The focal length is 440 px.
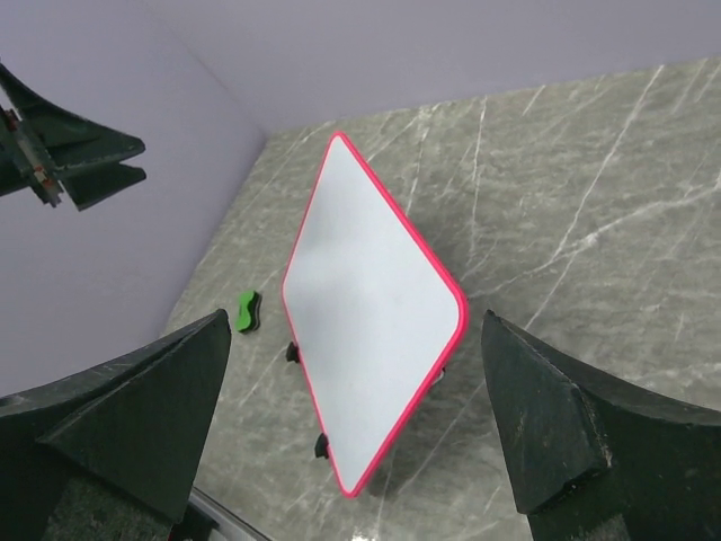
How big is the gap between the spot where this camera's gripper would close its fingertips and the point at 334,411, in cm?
37.3

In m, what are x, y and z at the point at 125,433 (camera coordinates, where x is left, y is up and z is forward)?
(0.048, -0.033, 0.087)

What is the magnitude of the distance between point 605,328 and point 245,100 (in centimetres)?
87.2

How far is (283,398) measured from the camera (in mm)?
621

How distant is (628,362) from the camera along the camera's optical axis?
1.379 ft

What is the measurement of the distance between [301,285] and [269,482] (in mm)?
260

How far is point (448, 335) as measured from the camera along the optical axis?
337 millimetres

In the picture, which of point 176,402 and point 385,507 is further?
point 385,507

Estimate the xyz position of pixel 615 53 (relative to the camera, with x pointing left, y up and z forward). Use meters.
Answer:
(-0.327, 0.286, 0.582)

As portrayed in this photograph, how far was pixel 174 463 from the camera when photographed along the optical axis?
0.109 m

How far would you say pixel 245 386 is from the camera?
67.4cm

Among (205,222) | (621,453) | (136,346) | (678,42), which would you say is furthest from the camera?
(205,222)

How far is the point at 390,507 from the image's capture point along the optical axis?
0.469 meters

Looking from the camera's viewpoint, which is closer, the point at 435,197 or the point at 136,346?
the point at 435,197

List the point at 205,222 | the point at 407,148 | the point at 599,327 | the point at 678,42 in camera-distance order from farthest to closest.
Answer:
1. the point at 205,222
2. the point at 407,148
3. the point at 678,42
4. the point at 599,327

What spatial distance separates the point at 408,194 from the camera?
2.284 feet

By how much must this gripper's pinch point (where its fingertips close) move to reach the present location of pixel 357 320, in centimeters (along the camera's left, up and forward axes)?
(0.7, -3.5, 31.2)

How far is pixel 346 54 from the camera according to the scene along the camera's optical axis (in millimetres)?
764

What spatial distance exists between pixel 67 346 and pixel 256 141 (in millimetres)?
582

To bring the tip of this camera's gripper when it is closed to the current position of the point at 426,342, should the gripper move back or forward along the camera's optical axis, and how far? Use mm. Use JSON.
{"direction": "forward", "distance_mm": 205}

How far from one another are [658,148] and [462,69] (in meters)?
0.319

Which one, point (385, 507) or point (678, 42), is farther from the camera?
point (678, 42)

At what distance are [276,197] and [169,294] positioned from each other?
298 millimetres

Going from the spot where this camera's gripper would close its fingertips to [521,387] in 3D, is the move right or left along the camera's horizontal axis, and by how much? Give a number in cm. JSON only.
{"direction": "right", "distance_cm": 4.3}

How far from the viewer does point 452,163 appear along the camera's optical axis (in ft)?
2.228

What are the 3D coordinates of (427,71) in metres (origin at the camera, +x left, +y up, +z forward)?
(-0.096, 0.326, 0.730)

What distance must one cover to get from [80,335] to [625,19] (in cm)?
97.1
